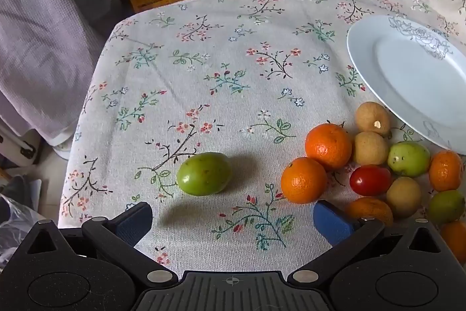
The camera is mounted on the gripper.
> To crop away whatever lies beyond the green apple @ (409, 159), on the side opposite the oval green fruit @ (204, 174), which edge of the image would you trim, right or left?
right
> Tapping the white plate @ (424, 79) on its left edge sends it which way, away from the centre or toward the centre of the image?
away from the centre
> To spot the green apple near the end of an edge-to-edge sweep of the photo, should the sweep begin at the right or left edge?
left
